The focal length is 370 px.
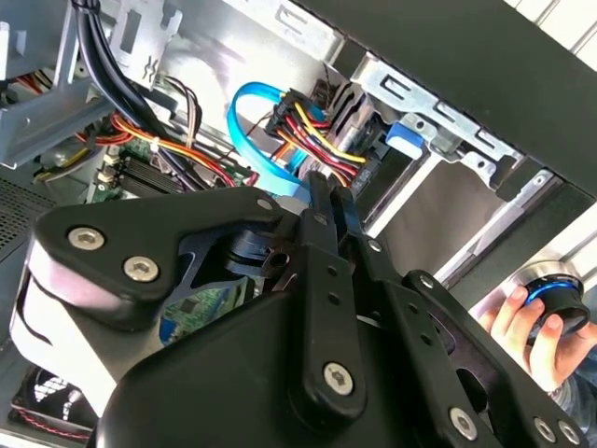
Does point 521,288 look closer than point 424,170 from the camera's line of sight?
No

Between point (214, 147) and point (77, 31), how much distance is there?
0.560 feet

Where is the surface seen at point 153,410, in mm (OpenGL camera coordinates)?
(-21, -27, -53)

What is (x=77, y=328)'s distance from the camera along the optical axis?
6.5cm

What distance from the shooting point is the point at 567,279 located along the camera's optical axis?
1.231ft

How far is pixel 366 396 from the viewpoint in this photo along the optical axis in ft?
0.210

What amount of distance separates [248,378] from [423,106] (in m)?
0.126

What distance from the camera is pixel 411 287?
4.51 inches

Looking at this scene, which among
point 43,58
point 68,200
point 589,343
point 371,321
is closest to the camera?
point 371,321

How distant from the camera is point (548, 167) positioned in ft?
0.502

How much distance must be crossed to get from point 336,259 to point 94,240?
0.191 ft

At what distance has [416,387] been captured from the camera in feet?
0.238

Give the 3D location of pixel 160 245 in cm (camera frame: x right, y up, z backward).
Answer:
(-2.9, -0.5, -7.9)

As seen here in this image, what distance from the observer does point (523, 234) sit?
170 millimetres

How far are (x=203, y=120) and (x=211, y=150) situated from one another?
2.7 centimetres

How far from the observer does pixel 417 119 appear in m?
0.159

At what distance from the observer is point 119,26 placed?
23.5 cm

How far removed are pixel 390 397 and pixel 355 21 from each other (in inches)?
4.67

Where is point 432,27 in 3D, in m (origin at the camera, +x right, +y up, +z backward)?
(0.047, 0.068, -0.128)

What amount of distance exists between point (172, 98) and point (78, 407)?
0.288 meters

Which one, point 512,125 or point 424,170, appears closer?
point 512,125

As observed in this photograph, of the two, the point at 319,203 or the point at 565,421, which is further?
the point at 319,203

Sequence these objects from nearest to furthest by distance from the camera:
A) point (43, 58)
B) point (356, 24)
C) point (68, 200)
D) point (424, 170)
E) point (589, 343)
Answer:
point (356, 24), point (424, 170), point (43, 58), point (68, 200), point (589, 343)
